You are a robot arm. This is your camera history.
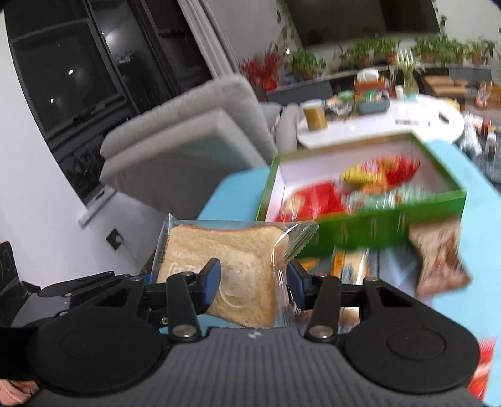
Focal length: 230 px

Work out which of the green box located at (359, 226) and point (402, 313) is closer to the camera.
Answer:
Point (402, 313).
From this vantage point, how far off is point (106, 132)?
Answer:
About 43 inches.
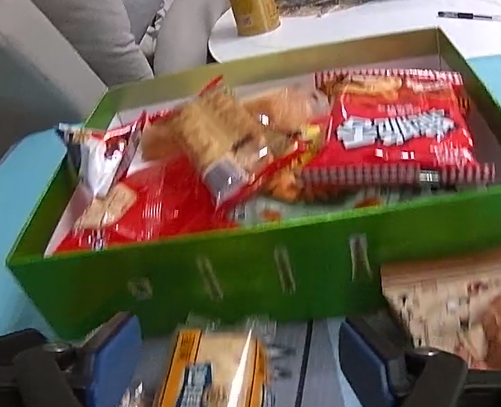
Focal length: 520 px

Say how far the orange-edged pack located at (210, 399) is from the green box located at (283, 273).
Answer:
About 3 inches.
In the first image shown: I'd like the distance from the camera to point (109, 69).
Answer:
About 41 inches.
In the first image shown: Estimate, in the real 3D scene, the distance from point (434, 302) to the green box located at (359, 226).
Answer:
About 5 inches.
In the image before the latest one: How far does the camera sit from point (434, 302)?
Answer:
About 7 inches.
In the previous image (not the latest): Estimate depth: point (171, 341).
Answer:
About 2 inches.
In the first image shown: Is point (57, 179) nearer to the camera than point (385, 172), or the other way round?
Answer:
Point (385, 172).
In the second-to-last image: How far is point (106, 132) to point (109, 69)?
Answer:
About 17 inches.
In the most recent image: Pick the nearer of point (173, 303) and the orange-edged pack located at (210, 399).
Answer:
The orange-edged pack located at (210, 399).
